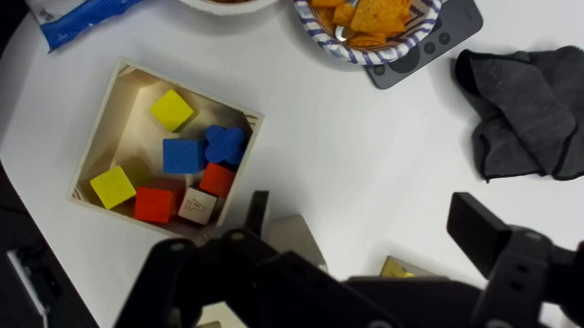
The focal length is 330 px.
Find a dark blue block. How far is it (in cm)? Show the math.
Position in the image: (183, 151)
Opposite edges: (184, 139), (184, 173)
Span in pixels = 173 - 139 = 34 px
Physical span ≈ 3.0 cm
Depth = focal length · physical span / span in pixels = 330 · 3.0 / 34 = 29.1 cm
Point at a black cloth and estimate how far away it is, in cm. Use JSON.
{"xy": [528, 83], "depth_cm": 33.1}
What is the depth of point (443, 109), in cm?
37.8
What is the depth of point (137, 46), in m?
0.339
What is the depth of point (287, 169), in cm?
36.7
